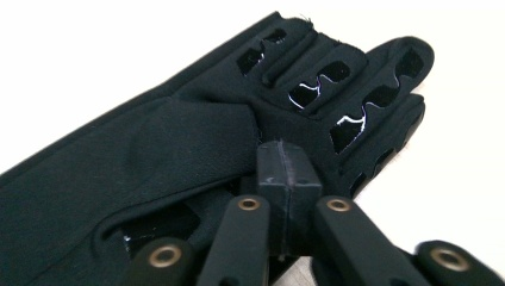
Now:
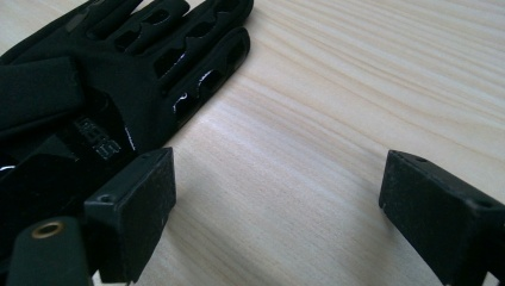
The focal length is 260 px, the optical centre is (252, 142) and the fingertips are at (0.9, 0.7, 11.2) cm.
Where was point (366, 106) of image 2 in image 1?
out of view
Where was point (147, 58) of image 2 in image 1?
[321, 122]
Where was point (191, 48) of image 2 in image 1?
[372, 120]
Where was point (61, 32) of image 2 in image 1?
[228, 67]
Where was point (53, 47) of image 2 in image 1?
[224, 86]
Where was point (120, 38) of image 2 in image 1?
[296, 91]
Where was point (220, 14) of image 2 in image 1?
[403, 79]
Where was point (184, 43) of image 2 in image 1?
[362, 111]
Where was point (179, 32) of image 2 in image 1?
[353, 92]
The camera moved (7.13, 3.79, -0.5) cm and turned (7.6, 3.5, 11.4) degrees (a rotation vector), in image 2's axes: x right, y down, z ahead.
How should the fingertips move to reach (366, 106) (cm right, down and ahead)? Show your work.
In image 1: out of view, so can't triangulate
Depth: about 12.6 cm
Right of the camera = (x - centre x) * depth / focal length = (366 - 252) * 12.6 / 260 = 5.5 cm
Down from the camera = (y - centre y) * depth / focal length = (106 - 142) * 12.6 / 260 = -1.7 cm
Offset = (right, down, depth) - fingertips = (5.5, -1.7, 12.6) - (0.9, 0.7, 11.2) = (4.6, -2.4, 1.4) cm
If I closed now, would that point be between the fingertips? no
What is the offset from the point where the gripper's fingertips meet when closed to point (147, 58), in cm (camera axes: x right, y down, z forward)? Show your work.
In image 1: (321, 122)
Lens distortion: small
Without the rotation = (321, 122) rotated by (-7.6, -3.5, -11.4) degrees = (302, 145)
Disparity in x = 302 - 147 = 155 px
Pixels from centre = 302 - 252 = 50 px
Depth = (focal length * move right - pixels from centre * move ahead) / disparity = (260 * 7.13 - 50 * (-0.5)) / 155 = (1853.8 - (-25)) / 155 = 1878.8 / 155 = 12.1 cm
Right of the camera = (x - centre x) * depth / focal length = (147 - 252) * 12.1 / 260 = -4.9 cm
Down from the camera = (y - centre y) * depth / focal length = (58 - 142) * 12.1 / 260 = -3.9 cm
Offset = (right, down, depth) - fingertips = (-4.9, -3.9, 12.1) - (0.9, 0.7, 11.2) = (-5.8, -4.6, 0.9) cm
If I closed now, would that point be between the fingertips? no
